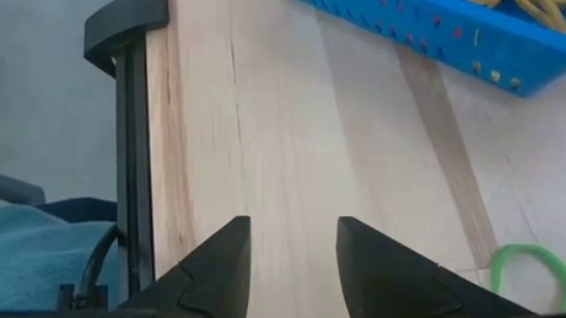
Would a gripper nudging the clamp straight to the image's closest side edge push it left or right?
left
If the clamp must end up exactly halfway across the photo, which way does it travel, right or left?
right
